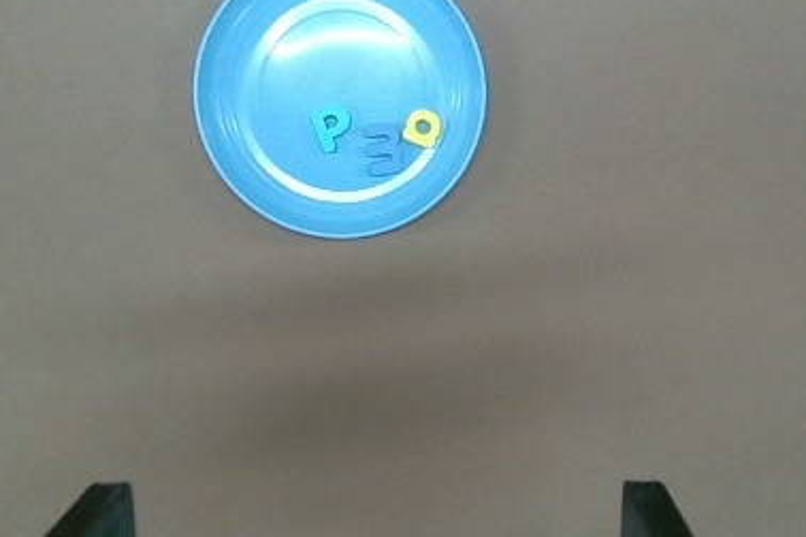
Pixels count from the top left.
1. Would the gripper still be short of the blue plate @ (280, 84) after advancing 17 centimetres in the direction it points?
Yes
2. How far apart sideways are the gripper tips and the blue plate, and in what direction?
9.7 centimetres to the left
